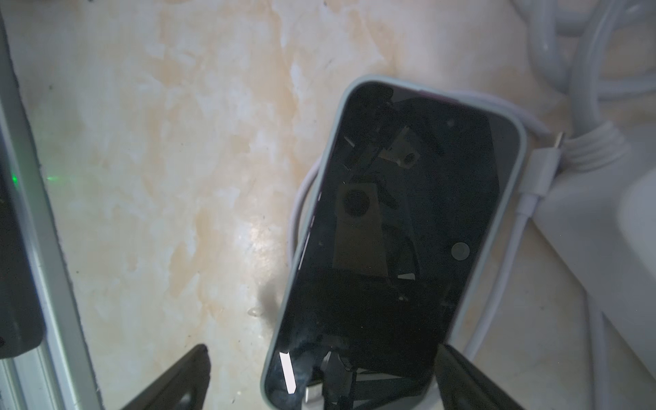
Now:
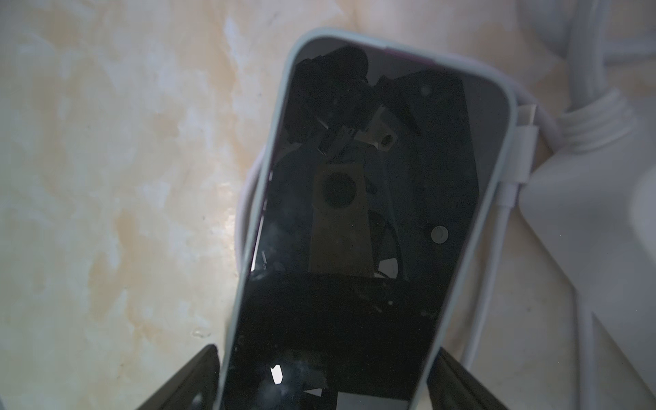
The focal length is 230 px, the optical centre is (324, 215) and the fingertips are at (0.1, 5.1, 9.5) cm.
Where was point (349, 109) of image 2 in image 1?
[375, 130]
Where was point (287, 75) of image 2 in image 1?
[339, 115]
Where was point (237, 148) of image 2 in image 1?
[294, 163]
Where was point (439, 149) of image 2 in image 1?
[462, 167]
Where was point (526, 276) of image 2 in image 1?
[539, 278]
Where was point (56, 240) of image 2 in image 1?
[149, 230]
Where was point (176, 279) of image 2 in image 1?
[238, 266]
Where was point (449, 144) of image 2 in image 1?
[470, 163]
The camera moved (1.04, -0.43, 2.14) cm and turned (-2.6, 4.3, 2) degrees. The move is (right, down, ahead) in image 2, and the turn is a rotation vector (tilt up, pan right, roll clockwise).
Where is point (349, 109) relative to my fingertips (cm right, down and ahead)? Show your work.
In image 1: (375, 130)
Lens distortion: small
Without the rotation = (375, 130) rotated by (2.6, -4.3, -2) degrees = (355, 118)
Shift in y = 118 - 109 = 9 px, too small to triangulate
Depth: about 7.7 cm
Right of the camera: about 0.8 cm
Down from the camera: about -3.3 cm
Offset = (right, down, depth) - fingertips = (0.8, -3.3, 7.7) - (0.1, 5.1, 9.5) = (0.7, -8.4, -1.8) cm
Would closing now pinch that exact spot? no
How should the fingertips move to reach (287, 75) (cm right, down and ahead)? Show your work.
In image 1: (339, 115)
Lens distortion: small
Without the rotation = (339, 115) rotated by (2.6, -4.3, -2) degrees = (318, 102)
Shift in x = 318 - 287 = 31 px
Pixels from centre = 318 - 324 = -6 px
Depth = (focal length * move right - pixels from centre * move ahead) / shift = (230 * 1.04 - (-6) * 2.14) / 31 = (239.2 - (-12.84)) / 31 = 252.04 / 31 = 8.1 cm
Right of the camera: about -1.3 cm
Down from the camera: about -4.6 cm
Offset = (right, down, depth) - fingertips = (-1.3, -4.6, 8.1) - (0.1, 5.1, 9.5) = (-1.4, -9.7, -1.4) cm
Would closing now pinch that exact spot? no
